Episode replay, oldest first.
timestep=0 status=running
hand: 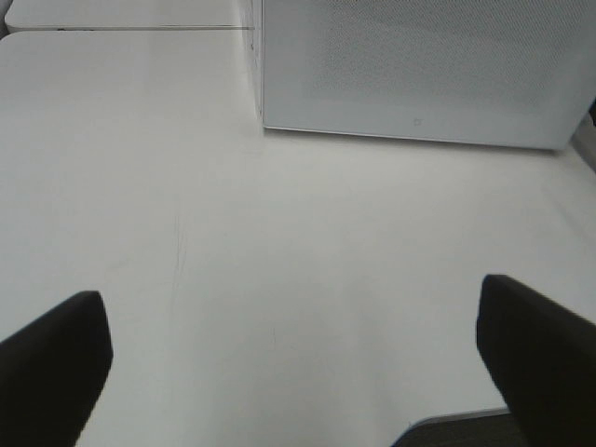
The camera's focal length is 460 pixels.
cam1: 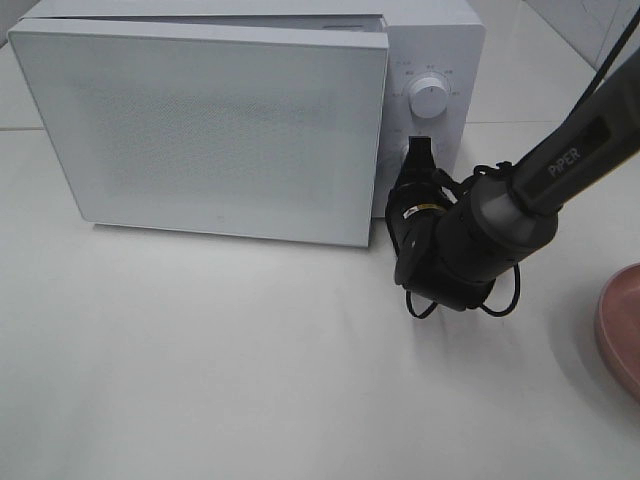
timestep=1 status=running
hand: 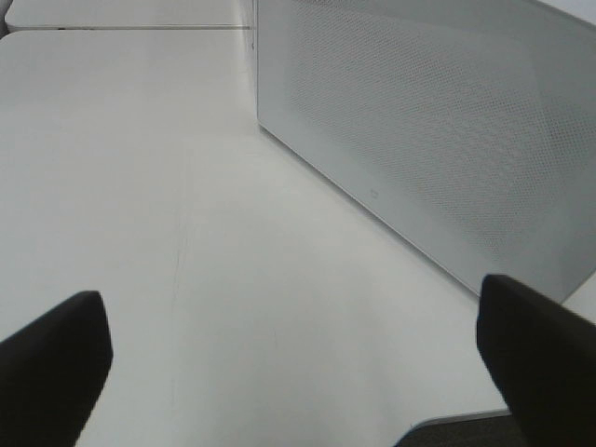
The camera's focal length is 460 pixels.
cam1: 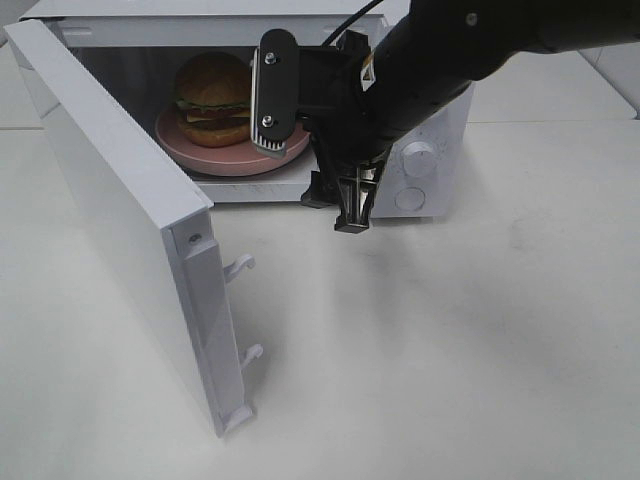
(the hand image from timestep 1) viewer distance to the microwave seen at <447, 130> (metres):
0.333
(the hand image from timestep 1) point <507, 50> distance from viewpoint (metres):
0.273
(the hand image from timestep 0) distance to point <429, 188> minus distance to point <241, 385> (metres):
0.145
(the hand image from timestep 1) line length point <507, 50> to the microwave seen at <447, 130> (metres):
0.073
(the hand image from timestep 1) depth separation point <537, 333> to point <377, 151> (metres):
0.306
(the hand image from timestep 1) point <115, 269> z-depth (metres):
0.402
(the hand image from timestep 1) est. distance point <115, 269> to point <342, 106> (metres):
0.245
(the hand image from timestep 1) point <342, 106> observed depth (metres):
0.409
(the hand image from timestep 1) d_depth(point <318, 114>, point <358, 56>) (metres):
0.074
